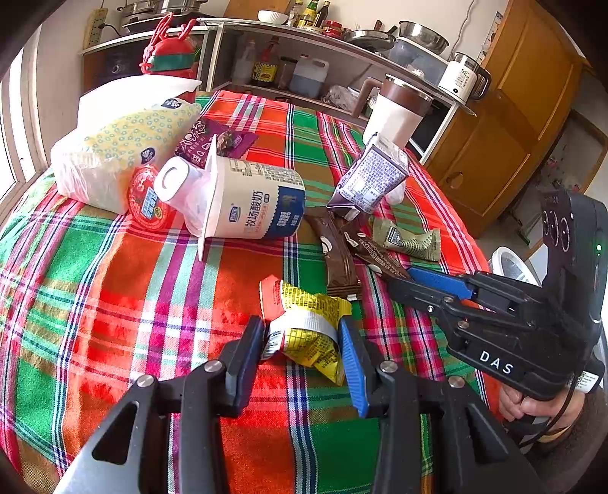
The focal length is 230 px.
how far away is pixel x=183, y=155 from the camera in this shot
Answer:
6.2 in.
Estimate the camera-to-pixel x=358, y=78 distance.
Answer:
38.1 in.
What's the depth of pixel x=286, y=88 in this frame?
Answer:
37.0 in.
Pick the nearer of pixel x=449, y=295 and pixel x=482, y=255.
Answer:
Pixel x=449, y=295.
